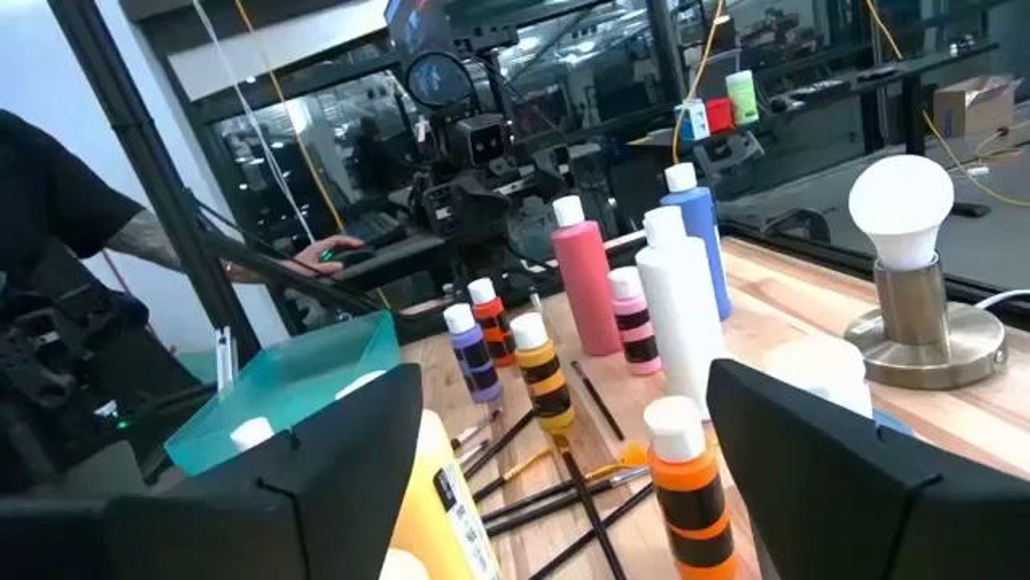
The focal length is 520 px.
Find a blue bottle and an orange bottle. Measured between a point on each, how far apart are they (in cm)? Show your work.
Blue bottle: at (702, 203), depth ≈ 50.8 cm
Orange bottle: at (681, 453), depth ≈ 24.8 cm
Offset in the image plane ≈ 19.0 cm
Depth offset = 50.8 - 24.8 = 26.0 cm
Distance = sqrt(offset in the image plane^2 + depth offset^2) = sqrt(19.0^2 + 26.0^2) = 32.2 cm
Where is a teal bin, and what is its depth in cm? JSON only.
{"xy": [292, 381], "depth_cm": 73.0}
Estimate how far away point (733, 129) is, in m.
2.27
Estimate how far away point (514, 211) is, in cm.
61.3
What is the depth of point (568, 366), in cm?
55.1
